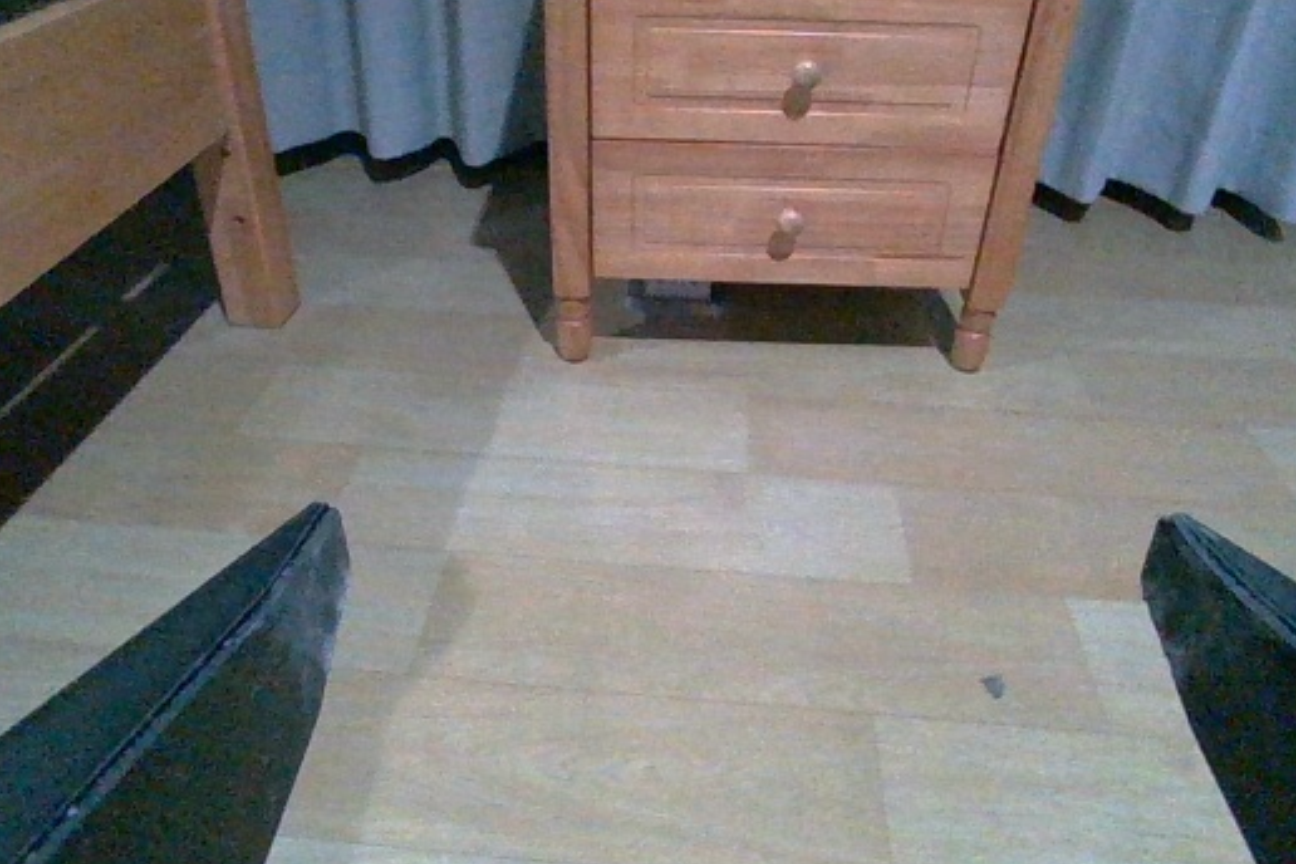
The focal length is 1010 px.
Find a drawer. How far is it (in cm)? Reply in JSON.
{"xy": [699, 59], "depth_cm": 86.0}
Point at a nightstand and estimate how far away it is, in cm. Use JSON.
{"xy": [812, 16], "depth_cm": 83.9}
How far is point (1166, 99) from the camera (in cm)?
121.0
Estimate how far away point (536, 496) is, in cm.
86.1
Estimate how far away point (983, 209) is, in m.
0.920
